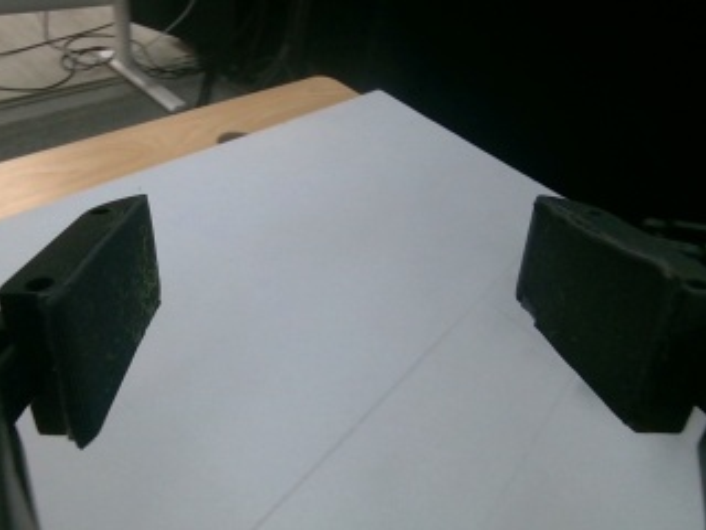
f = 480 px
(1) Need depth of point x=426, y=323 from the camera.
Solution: I'd say 394 mm.
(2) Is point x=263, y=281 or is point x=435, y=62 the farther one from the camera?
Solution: Point x=435, y=62, by depth.
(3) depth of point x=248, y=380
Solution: Around 309 mm.
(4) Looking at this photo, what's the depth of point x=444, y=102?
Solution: I'd say 1461 mm.
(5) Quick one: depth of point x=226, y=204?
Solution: I'd say 432 mm.
